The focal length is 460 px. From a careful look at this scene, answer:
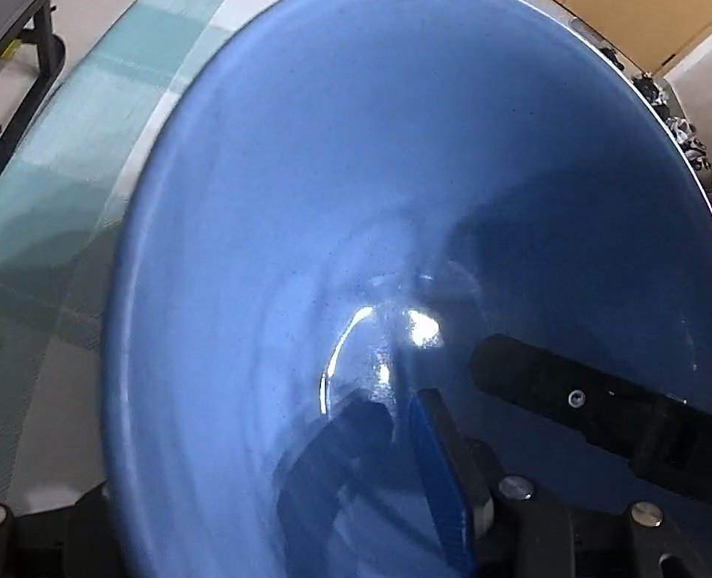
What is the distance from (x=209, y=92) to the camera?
0.062 m

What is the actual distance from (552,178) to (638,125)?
0.123 ft

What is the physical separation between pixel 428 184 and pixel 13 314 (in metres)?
0.172

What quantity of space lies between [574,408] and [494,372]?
1.23 inches

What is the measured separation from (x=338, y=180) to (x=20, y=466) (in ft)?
0.529

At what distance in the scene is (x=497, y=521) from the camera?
0.078 metres

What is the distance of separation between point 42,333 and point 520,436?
0.193m

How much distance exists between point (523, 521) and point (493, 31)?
0.118m

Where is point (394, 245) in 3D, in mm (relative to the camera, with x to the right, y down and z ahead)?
(13, -14, 149)

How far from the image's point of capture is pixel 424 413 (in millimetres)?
113

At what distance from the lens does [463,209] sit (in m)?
0.154

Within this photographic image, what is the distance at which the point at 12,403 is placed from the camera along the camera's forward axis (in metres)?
0.141

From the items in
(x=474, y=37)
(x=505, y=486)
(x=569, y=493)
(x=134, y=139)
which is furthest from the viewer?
(x=134, y=139)

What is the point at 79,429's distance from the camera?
0.151 meters

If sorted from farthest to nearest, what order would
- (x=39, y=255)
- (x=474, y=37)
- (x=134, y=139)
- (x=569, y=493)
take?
(x=134, y=139)
(x=39, y=255)
(x=569, y=493)
(x=474, y=37)

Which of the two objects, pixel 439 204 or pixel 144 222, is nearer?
pixel 144 222

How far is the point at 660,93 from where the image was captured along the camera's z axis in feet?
5.513

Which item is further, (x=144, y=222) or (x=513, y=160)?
(x=513, y=160)

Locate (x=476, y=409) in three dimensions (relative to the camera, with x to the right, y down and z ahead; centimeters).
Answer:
(4.3, 4.3, 15.6)

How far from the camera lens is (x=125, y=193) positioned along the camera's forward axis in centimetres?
19.1

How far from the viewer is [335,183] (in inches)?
4.61

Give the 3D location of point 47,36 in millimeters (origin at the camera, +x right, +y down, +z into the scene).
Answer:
(-503, -422, 545)
